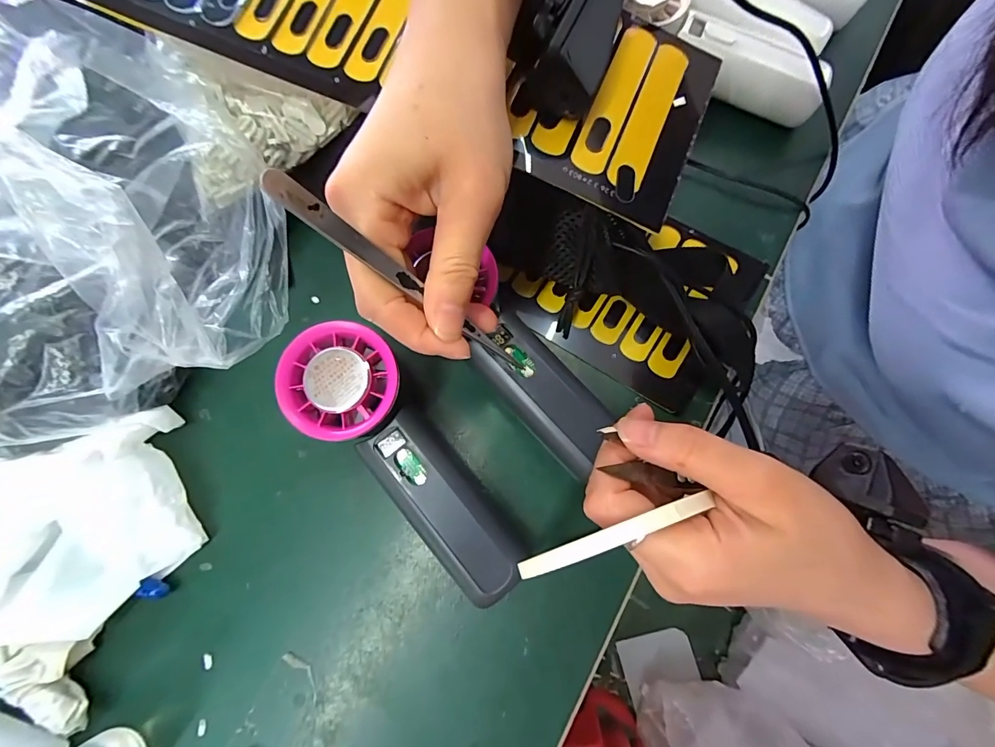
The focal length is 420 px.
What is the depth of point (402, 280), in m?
0.163
